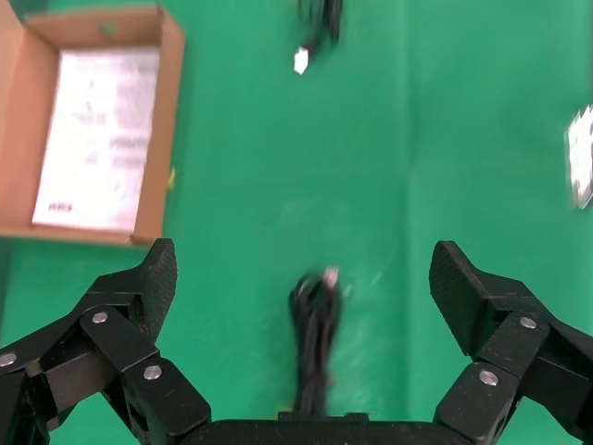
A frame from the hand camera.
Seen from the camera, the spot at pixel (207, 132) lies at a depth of 41.8 centimetres.
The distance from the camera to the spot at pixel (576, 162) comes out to 35.2 centimetres.
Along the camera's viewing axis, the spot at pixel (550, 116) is 36.2 centimetres out.
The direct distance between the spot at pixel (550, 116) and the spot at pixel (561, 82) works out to 3.2 centimetres.
